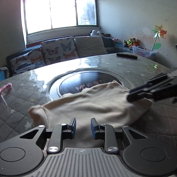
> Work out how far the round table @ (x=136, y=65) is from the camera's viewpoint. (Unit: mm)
539
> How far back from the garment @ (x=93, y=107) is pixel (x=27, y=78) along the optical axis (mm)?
221
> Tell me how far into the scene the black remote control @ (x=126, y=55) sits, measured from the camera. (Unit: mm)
689
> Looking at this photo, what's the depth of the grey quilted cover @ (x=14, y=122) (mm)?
205
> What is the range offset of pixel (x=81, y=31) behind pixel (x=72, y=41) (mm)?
736
